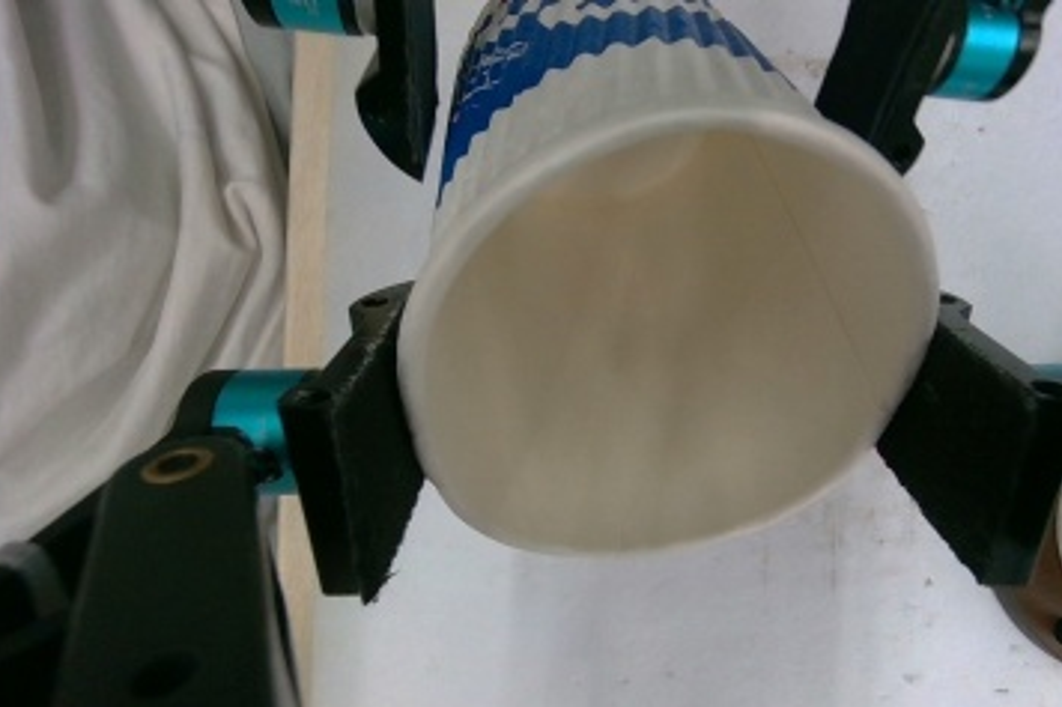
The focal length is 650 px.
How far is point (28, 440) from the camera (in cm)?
22.4
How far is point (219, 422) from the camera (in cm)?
7.0
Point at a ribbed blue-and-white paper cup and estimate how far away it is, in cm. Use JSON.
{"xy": [666, 323], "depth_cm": 11.7}
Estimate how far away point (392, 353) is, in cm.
8.0
